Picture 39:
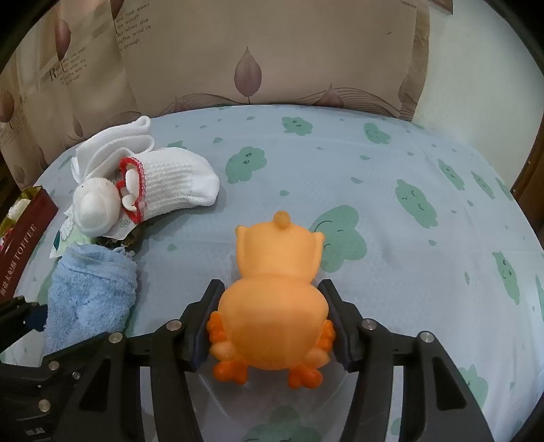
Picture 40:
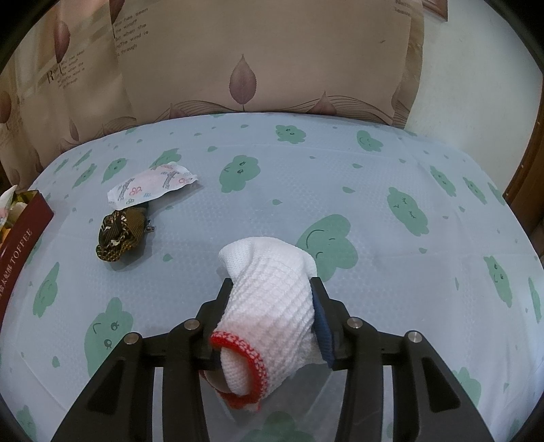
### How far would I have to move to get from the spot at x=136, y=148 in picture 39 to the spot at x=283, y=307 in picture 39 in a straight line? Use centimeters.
16.9

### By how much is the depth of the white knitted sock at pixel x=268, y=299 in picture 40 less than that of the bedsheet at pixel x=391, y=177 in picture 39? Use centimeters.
11.2

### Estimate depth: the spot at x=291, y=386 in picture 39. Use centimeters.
6.9

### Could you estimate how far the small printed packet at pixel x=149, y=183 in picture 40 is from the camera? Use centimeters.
18.3

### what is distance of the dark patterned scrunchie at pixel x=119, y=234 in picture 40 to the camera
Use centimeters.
13.5

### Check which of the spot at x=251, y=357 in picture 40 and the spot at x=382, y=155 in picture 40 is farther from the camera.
spot at x=382, y=155 in picture 40

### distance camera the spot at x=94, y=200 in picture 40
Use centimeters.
20.2

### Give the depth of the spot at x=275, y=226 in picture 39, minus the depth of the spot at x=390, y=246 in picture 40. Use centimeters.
-5.1

